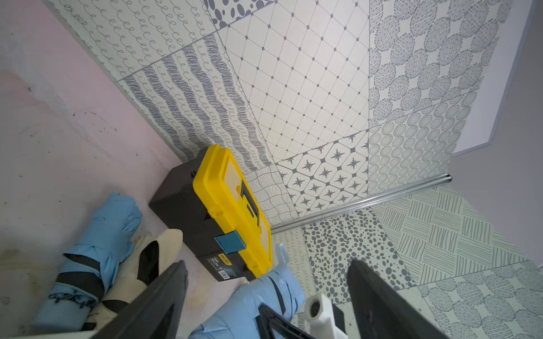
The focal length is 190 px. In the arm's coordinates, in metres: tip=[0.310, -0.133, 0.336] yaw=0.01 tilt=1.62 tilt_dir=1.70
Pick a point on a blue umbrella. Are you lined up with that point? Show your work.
Blue umbrella: at (85, 278)
Spot straight below the gripper: left of the image
Offset right in the image ≈ 0.029 m
Offset up in the image ≈ 0.114 m
Image right, in the arm's axes = (cos(yaw), sin(yaw)) = (cos(0.01), sin(0.01)) = (1.000, 0.010)
Image up, in the arm's axes = (-sin(yaw), cos(yaw)) = (-0.010, 1.000)
Move = offset right × image right + offset up × image up = 0.029 × (1.000, 0.010) + 0.114 × (-0.010, 1.000) = (0.028, 0.114) m
New position = tip + move = (0.310, -0.133) + (0.028, 0.114) = (0.338, -0.019) m
Distance to move = √(0.028² + 0.114²) = 0.117 m
Lined up (within 0.02 m)? 0.117 ≥ 0.02, so no
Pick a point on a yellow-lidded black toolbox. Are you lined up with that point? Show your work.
Yellow-lidded black toolbox: at (204, 202)
Spot straight below the gripper: left of the image
Offset right in the image ≈ 0.061 m
Offset up in the image ≈ 0.278 m
Image right, in the arm's axes = (cos(yaw), sin(yaw)) = (cos(0.01), sin(0.01)) = (1.000, 0.010)
Image up, in the arm's axes = (-sin(yaw), cos(yaw)) = (-0.010, 1.000)
Move = offset right × image right + offset up × image up = 0.061 × (1.000, 0.010) + 0.278 × (-0.010, 1.000) = (0.058, 0.279) m
New position = tip + move = (0.310, -0.133) + (0.058, 0.279) = (0.368, 0.146) m
Distance to move = √(0.058² + 0.279²) = 0.285 m
Lined up (within 0.02 m)? 0.285 ≥ 0.02, so no
